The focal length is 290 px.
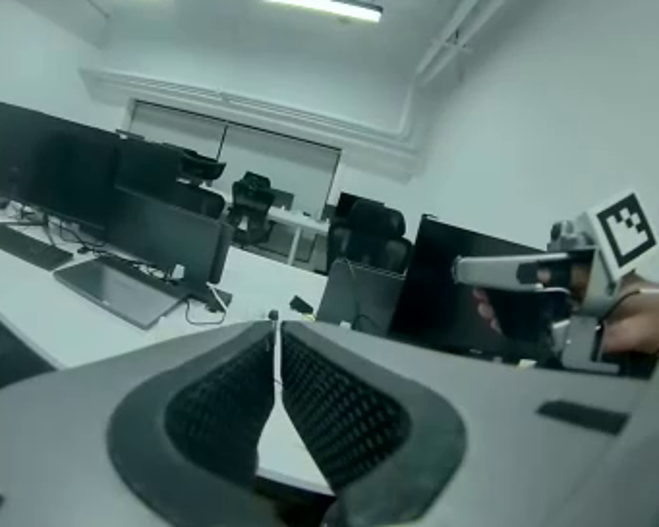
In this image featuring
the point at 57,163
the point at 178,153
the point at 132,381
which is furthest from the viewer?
the point at 178,153

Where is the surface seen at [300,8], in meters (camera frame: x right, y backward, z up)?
(-0.242, -2.665, 3.100)

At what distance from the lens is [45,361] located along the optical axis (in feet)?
1.516

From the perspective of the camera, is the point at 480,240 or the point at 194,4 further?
the point at 194,4

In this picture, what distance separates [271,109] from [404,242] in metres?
2.624

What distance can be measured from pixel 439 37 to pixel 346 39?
155.5 cm

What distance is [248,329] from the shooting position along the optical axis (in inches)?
4.17

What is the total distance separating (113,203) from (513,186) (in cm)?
222.4

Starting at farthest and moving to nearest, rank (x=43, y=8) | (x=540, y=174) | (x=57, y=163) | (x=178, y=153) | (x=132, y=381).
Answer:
1. (x=43, y=8)
2. (x=540, y=174)
3. (x=178, y=153)
4. (x=57, y=163)
5. (x=132, y=381)

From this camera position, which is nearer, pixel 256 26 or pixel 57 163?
pixel 57 163

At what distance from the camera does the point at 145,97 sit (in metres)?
3.537

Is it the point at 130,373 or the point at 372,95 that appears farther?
the point at 372,95

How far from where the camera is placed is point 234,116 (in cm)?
363.2

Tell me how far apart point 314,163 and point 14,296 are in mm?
3896

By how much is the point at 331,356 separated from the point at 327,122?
3668 millimetres

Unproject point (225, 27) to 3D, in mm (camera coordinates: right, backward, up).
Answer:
(-1437, -3077, 3365)

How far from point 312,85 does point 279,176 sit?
4.592ft

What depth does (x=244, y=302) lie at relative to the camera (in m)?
1.067

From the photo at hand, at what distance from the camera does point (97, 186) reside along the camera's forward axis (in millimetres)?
813

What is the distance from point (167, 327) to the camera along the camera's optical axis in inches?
29.04

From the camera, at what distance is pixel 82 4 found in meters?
2.286

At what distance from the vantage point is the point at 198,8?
2.838m

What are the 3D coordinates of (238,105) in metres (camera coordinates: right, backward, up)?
(-1.182, -3.320, 2.081)
